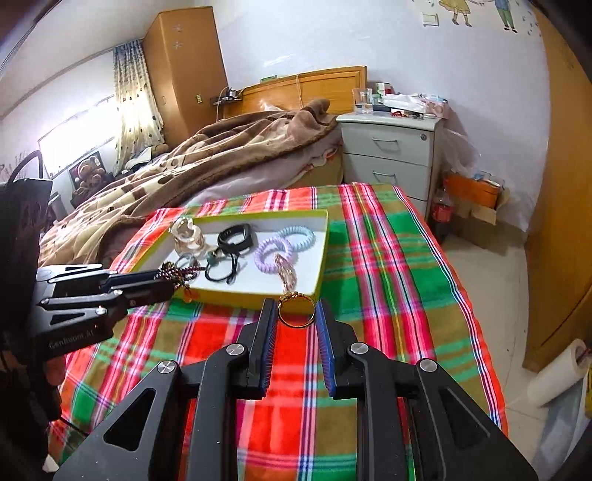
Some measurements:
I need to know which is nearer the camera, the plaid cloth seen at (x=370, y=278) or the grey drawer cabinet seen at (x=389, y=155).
I'd say the plaid cloth.
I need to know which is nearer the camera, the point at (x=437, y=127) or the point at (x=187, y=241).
I'd say the point at (x=187, y=241).
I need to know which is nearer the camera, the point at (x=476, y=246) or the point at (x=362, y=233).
I'd say the point at (x=362, y=233).
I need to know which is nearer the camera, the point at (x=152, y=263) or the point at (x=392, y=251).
I'd say the point at (x=392, y=251).
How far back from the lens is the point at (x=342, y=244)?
Somewhere near 30.4 cm.
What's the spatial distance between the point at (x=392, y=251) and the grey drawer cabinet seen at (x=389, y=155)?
Somewhere around 67.2 cm.
